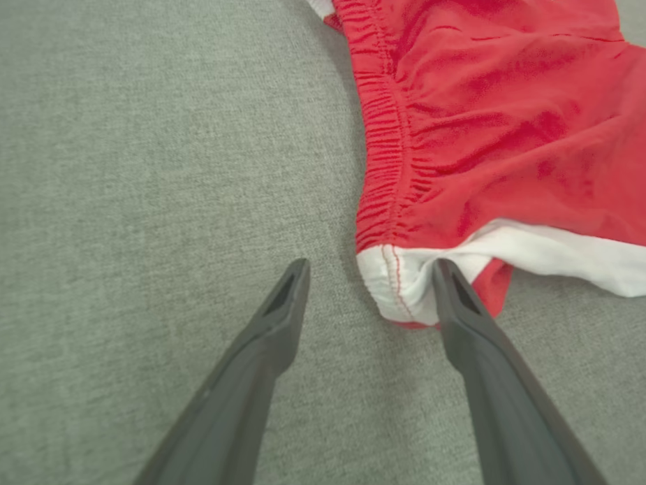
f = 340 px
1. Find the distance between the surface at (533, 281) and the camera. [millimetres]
roughly 126 millimetres
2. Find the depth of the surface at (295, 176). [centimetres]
roughly 13.1 centimetres
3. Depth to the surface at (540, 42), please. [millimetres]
roughly 153 millimetres
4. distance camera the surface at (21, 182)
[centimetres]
roughly 12.2 centimetres
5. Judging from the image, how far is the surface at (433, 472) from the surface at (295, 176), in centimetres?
roughly 10.8 centimetres
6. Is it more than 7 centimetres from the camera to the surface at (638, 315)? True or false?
true
